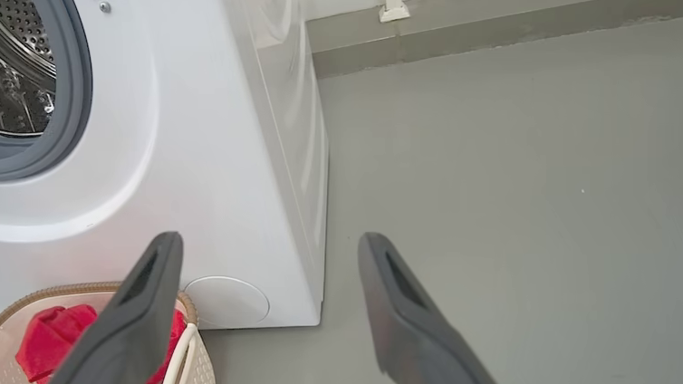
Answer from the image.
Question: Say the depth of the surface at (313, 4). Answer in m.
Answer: That's 1.27 m.

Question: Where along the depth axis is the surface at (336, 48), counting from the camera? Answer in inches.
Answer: The camera is 45 in from the surface at (336, 48).

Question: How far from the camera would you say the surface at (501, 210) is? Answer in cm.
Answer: 74 cm.

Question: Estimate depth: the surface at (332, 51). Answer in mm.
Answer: 1144 mm.

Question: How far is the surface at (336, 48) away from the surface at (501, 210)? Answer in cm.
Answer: ~62 cm

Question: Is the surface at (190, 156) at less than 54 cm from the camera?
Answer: yes

